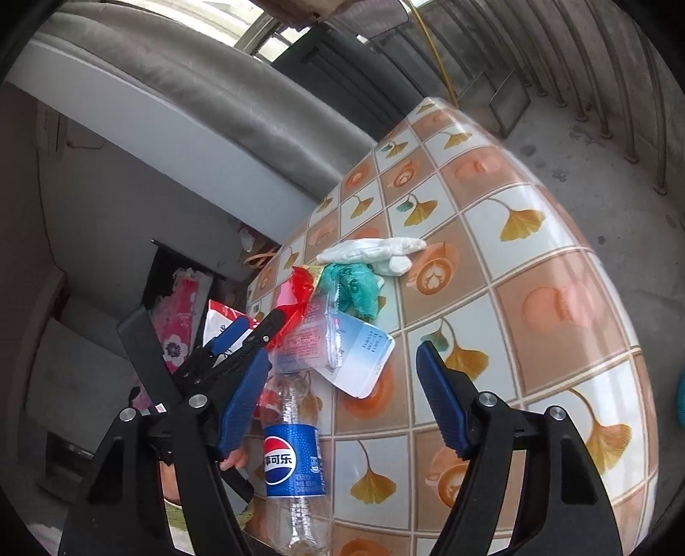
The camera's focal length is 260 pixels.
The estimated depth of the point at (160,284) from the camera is 2334 millimeters.
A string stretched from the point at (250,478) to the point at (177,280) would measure 2295 millimeters.
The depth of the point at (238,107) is 654 millimeters.
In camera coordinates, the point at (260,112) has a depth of 685 millimeters.
